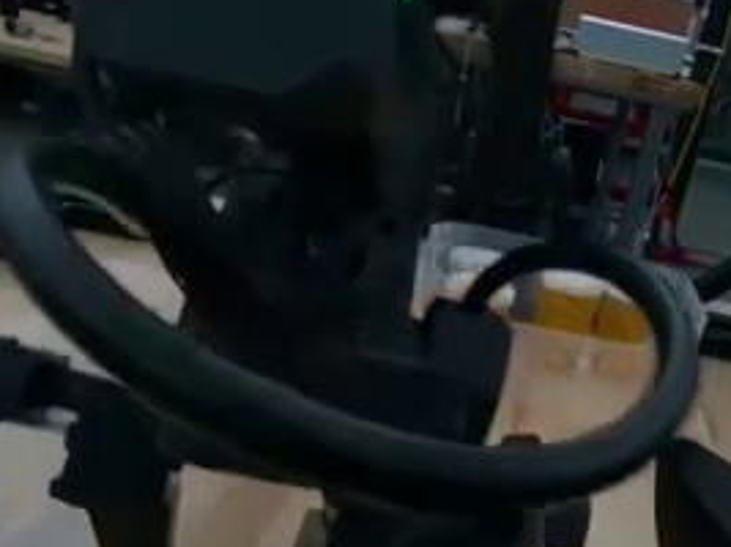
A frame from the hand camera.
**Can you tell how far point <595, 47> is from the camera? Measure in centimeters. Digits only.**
235.5

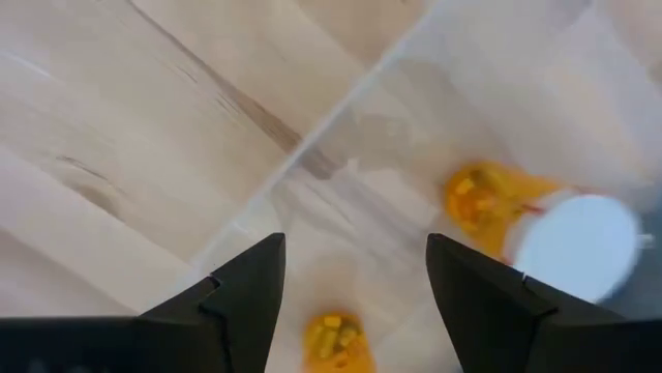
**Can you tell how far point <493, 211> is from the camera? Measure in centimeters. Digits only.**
13.5

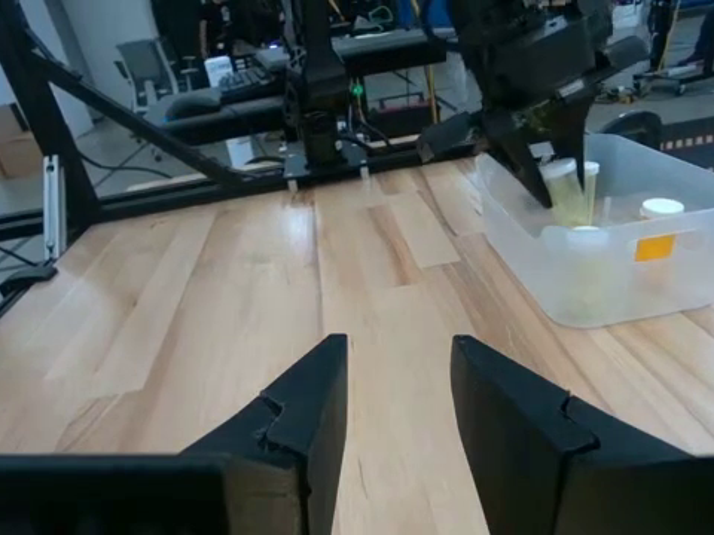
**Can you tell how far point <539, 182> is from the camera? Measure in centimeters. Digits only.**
38.0

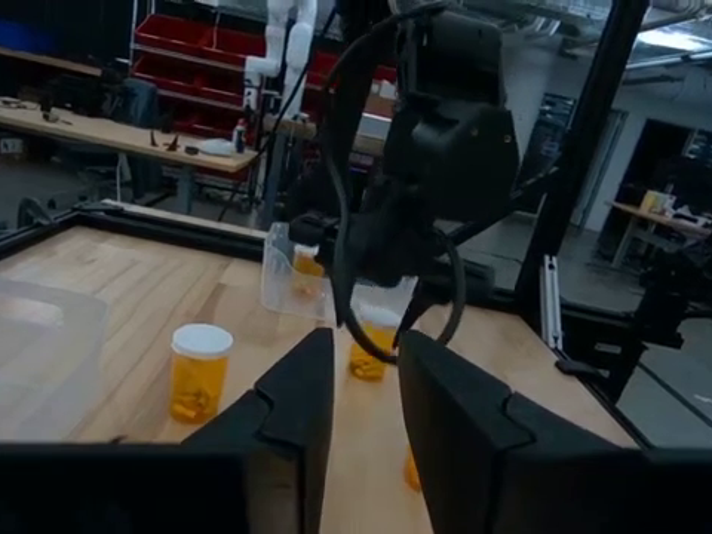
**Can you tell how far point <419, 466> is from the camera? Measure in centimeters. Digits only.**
9.1

